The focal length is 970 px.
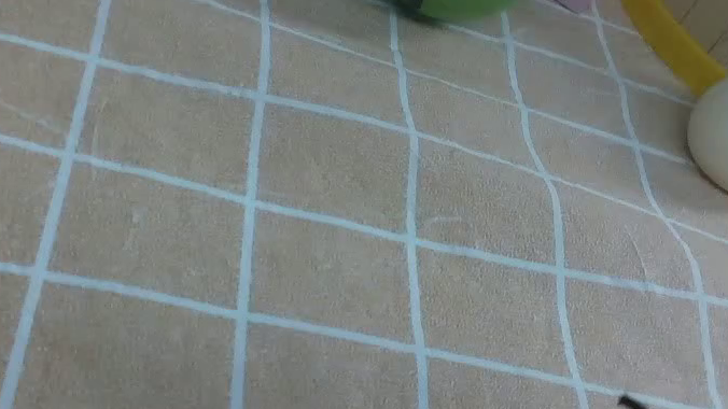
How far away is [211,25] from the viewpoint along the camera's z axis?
304mm

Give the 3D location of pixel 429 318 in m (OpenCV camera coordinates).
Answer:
(0.017, 0.030, 0.258)

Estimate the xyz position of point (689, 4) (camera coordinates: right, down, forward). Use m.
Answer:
(0.134, -0.082, 0.405)

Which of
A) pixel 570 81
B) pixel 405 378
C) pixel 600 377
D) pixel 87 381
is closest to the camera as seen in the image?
pixel 87 381

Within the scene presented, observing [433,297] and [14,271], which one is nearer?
[14,271]

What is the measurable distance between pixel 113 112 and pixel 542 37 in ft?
0.624

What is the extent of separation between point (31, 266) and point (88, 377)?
1.22 inches

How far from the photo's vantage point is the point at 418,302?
26.0 centimetres

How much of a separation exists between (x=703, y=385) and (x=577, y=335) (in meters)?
0.042

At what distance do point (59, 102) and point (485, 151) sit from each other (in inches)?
5.27

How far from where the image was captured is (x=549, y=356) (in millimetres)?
266

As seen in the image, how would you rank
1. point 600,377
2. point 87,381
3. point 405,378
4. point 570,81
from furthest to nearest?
point 570,81, point 600,377, point 405,378, point 87,381

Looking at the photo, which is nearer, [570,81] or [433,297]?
[433,297]

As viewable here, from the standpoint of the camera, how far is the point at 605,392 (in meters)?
0.265

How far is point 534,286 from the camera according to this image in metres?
0.282

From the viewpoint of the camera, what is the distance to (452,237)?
0.925ft

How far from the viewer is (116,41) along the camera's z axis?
0.283 meters

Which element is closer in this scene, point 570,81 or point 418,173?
point 418,173

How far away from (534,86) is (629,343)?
0.378 feet

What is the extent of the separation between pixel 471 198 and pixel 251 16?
9.2cm

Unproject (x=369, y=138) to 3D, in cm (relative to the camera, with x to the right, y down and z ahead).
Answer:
(0.2, -2.0, 29.8)

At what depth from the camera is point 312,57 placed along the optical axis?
314 millimetres

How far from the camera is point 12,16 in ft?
0.895
